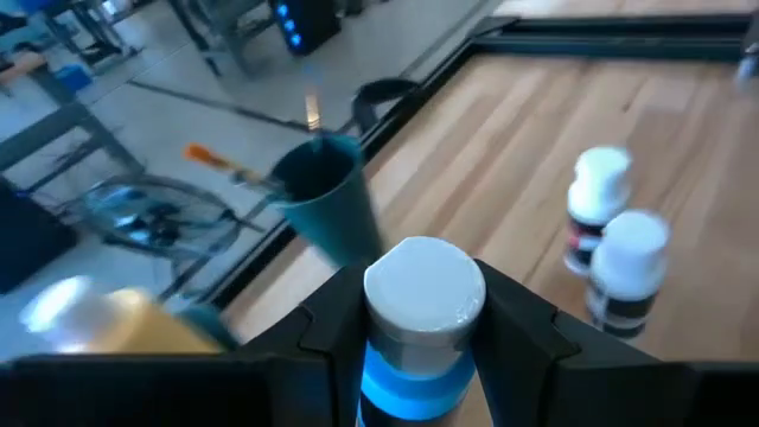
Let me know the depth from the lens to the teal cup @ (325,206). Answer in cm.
28 cm
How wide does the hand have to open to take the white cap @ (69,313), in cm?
3 cm
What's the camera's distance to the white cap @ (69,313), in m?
0.18 m
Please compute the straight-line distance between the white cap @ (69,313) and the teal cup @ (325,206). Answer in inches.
6 in
